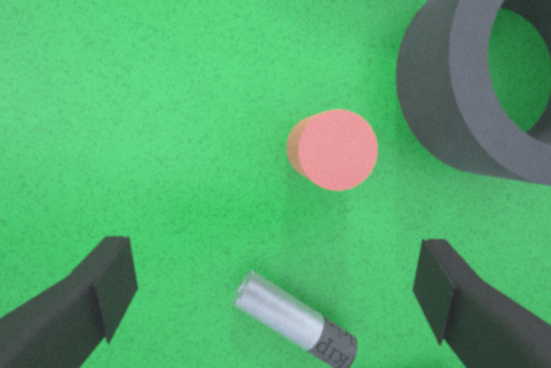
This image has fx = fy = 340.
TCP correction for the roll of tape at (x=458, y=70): right by 0.072 m, up by 0.059 m
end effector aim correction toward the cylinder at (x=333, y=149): right by 0.023 m, up by 0.028 m
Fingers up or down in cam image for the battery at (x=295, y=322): down
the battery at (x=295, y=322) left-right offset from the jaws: right by 0.009 m
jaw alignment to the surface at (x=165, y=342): left by 0.057 m, down by 0.077 m
